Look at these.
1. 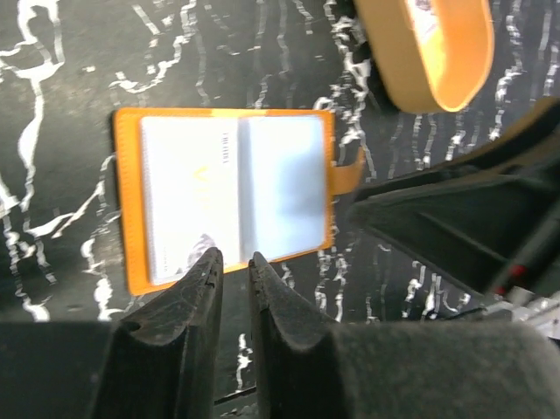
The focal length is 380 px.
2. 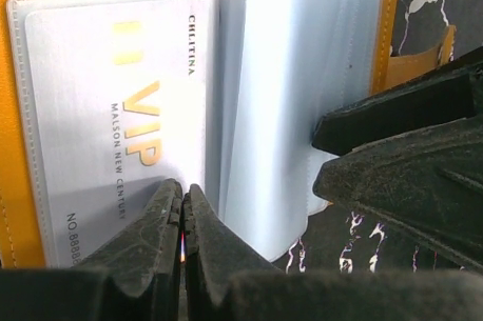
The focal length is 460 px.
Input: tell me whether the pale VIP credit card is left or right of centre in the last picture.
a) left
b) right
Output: a
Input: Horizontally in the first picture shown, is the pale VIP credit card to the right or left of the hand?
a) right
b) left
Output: b
